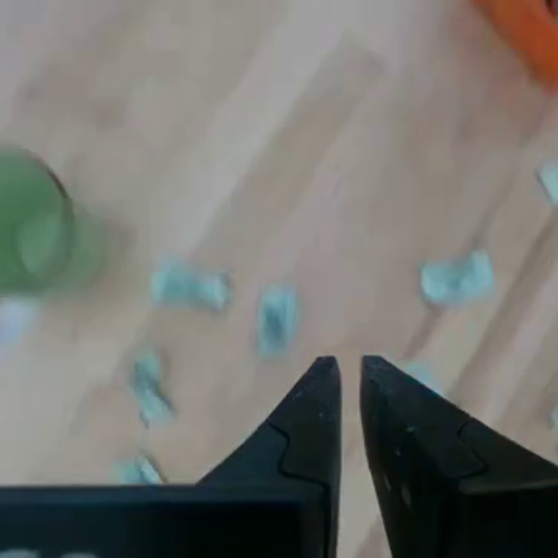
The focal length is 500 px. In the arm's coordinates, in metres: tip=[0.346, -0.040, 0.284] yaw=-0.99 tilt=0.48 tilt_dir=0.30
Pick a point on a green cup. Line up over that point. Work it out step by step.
Green cup: at (0, 231)
Where the gripper would land: (262, 348)
Error right in the image ≈ -0.165 m
Error up in the image ≈ 0.073 m
Image right, in the arm's axes = (cos(yaw), sin(yaw)) = (cos(-0.99), sin(-0.99)) = (0.549, -0.836)
Image up, in the arm's axes = (-sin(yaw), cos(yaw)) = (0.836, 0.549)
Move = error right * image right + error up * image up = -0.165 * (0.549, -0.836) + 0.073 * (0.836, 0.549) = (-0.030, 0.178) m
New position = tip + move = (0.346, -0.040) + (-0.030, 0.178) = (0.316, 0.138) m
Distance to move = sqrt((-0.030)^2 + 0.178^2) = 0.181 m
Already lined up (within 0.02 m)? 0.181 >= 0.02, so no
